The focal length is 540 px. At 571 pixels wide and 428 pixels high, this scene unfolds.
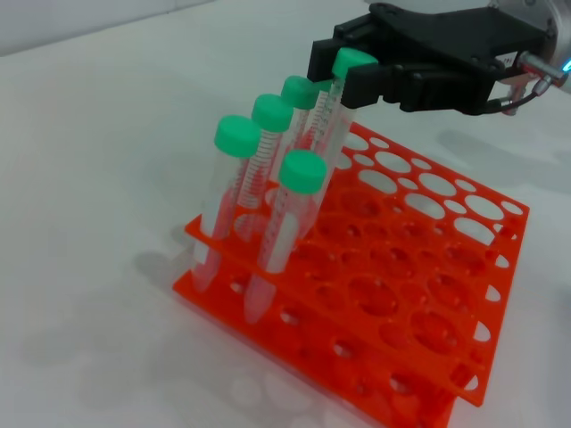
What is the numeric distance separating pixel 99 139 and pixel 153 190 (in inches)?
2.63

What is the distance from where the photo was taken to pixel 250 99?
1.723ft

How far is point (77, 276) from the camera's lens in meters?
0.304

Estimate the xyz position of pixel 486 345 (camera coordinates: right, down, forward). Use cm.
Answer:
(10.7, 6.7, 28.4)

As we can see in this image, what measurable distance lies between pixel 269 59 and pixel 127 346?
41.8 centimetres

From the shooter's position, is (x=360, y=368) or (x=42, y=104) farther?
(x=42, y=104)

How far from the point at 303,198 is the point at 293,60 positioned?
41.5cm

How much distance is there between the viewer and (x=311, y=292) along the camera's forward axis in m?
0.272

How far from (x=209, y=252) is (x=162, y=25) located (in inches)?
15.69

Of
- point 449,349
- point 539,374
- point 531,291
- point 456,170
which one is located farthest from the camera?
point 456,170

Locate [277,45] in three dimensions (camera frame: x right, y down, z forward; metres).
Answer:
(-0.003, -0.205, 0.652)

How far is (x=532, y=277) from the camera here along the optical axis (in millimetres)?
430

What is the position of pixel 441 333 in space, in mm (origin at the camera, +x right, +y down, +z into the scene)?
(87, 64, 295)

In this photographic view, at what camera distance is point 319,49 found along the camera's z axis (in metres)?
0.284

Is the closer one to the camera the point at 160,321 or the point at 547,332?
the point at 160,321

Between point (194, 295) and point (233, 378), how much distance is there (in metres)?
0.052

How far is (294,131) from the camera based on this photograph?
32.1 centimetres

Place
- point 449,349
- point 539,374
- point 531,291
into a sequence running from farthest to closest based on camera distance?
point 531,291 → point 539,374 → point 449,349

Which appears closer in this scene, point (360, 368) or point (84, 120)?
point (360, 368)

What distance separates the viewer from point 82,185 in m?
0.364

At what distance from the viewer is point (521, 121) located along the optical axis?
2.251 ft

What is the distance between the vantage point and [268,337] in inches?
11.78

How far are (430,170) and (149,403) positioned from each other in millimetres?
264
